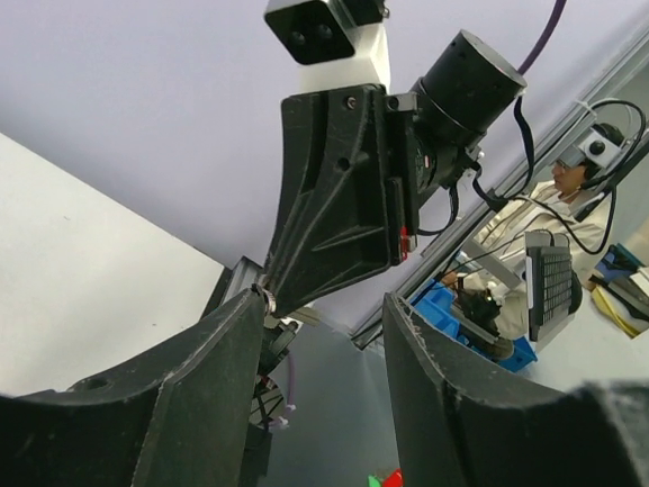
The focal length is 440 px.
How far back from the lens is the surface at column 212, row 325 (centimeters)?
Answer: 11 cm.
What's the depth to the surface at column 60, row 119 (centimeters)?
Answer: 77 cm.
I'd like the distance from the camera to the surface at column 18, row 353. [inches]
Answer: 19 in.
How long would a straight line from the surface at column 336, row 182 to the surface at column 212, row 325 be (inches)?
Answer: 5 in.
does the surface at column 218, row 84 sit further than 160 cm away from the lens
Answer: No.
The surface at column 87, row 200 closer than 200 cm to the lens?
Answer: Yes.
